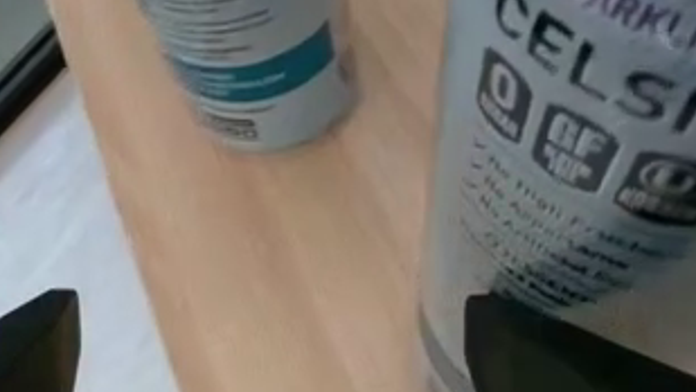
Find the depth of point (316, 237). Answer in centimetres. About 21.8 cm.
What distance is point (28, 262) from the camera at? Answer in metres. About 0.386 m.
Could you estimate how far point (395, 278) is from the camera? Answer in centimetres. About 21.1 cm.
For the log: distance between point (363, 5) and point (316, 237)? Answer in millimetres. About 88 mm.
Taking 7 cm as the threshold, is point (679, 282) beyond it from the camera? Yes.
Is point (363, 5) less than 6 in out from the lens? No.
